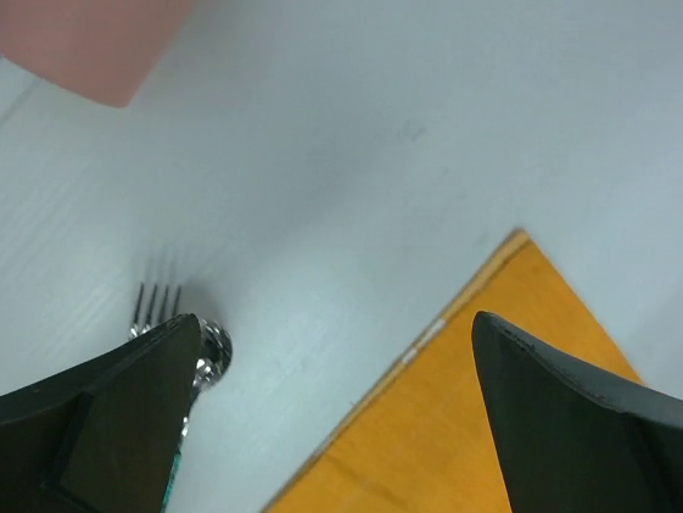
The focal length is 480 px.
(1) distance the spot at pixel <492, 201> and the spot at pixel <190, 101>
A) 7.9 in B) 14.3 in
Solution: A
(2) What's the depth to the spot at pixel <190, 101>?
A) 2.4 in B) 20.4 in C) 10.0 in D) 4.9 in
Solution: C
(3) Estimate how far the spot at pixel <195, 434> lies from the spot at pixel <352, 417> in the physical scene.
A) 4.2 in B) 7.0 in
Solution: A
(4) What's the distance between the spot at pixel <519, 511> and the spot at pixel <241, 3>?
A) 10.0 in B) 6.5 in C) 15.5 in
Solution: A
